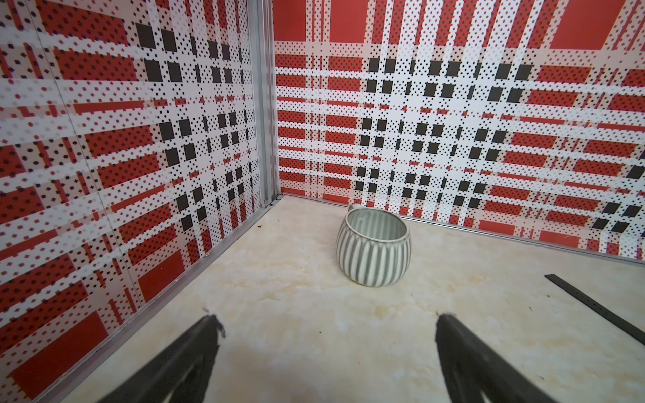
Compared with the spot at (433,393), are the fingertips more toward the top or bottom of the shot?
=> Top.
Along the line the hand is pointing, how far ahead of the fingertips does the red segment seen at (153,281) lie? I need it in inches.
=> 7.1 inches.
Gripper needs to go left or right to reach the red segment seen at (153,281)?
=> Left.
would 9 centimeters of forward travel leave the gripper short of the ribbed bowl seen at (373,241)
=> Yes.
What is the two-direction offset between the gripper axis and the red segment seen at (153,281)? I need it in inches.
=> Left 9.8 inches, down 6.3 inches.
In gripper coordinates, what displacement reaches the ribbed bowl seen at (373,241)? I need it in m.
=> Right 0.056 meters, down 0.075 meters, forward 0.157 meters.
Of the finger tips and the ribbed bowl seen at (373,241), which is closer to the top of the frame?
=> The ribbed bowl seen at (373,241).
